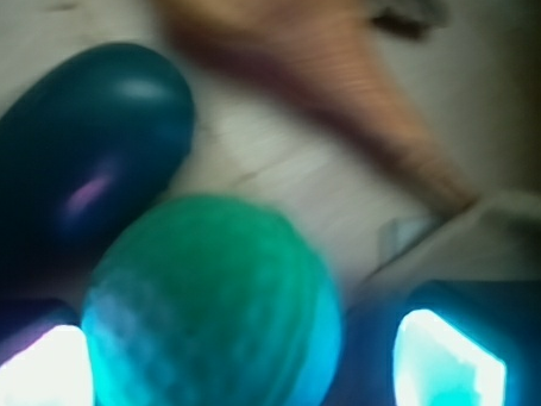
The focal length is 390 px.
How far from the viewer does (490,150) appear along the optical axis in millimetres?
111

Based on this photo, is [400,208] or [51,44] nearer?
[51,44]

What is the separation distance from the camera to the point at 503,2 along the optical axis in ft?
0.368

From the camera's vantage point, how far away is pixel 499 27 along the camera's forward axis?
0.367ft

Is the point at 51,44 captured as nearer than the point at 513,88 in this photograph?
Yes

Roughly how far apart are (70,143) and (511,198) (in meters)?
0.115

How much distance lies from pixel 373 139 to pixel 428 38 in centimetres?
3.3

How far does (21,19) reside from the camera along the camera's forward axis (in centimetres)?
8.2

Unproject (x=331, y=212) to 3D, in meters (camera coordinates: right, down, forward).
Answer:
(0.016, 0.002, 0.103)

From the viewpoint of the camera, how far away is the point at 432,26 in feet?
0.347

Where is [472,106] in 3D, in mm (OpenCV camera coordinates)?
(55, -26, 109)

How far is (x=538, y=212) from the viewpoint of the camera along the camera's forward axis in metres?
0.115

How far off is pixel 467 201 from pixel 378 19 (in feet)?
0.177

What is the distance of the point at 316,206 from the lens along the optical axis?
10.1 cm

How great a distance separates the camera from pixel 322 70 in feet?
0.307

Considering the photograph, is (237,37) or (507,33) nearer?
(237,37)

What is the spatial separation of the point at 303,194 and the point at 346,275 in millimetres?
24
